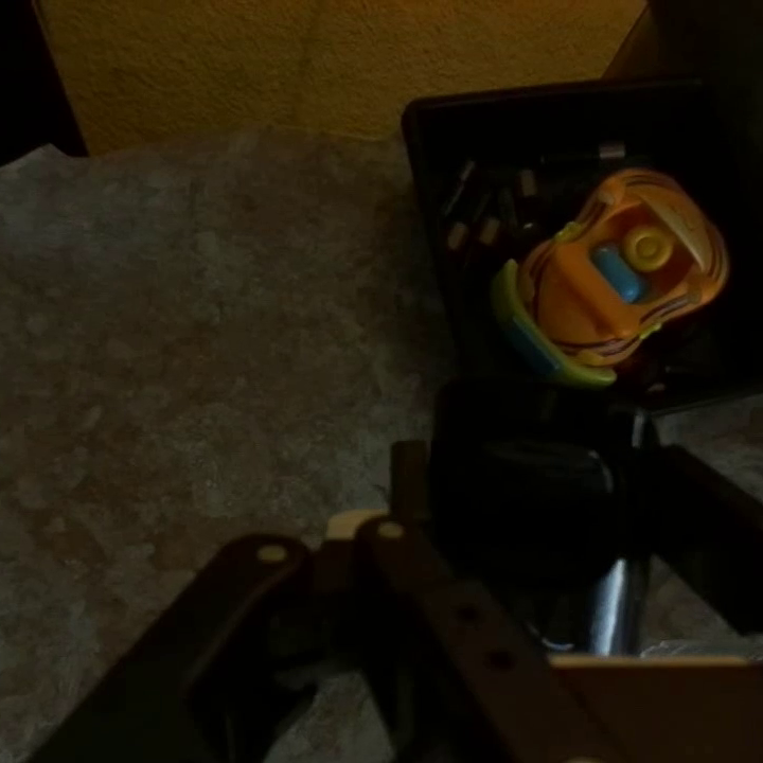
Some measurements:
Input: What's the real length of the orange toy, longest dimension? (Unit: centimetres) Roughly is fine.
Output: Around 11 centimeters.
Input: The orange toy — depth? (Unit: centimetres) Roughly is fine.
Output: Around 34 centimeters.
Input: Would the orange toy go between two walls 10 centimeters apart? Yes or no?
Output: Yes.
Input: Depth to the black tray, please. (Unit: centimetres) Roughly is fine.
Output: Around 38 centimeters.
